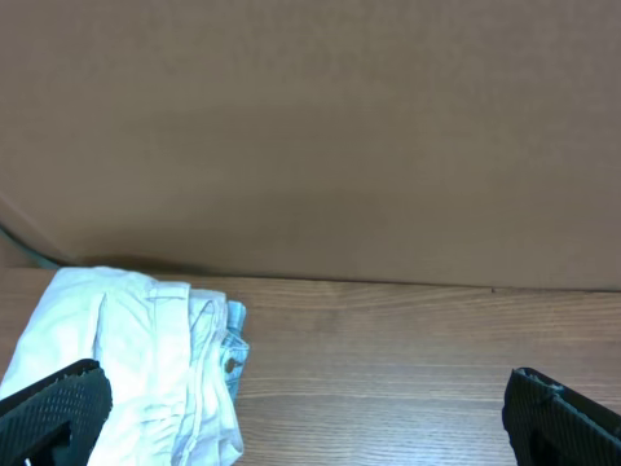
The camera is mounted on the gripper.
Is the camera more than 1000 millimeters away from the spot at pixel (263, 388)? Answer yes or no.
No
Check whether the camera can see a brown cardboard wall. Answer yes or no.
Yes
